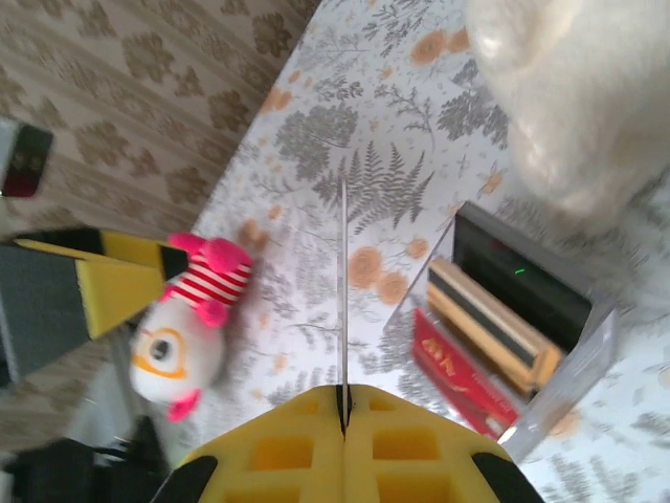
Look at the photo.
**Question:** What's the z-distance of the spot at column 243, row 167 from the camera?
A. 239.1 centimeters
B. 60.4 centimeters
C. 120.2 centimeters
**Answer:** B. 60.4 centimeters

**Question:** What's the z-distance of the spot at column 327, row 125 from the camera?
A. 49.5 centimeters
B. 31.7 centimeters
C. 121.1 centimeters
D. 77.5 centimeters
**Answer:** A. 49.5 centimeters

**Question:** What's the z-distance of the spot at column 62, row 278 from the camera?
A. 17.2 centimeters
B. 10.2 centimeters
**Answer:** A. 17.2 centimeters

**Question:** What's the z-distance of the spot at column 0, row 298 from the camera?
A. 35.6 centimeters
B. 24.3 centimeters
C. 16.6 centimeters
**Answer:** C. 16.6 centimeters

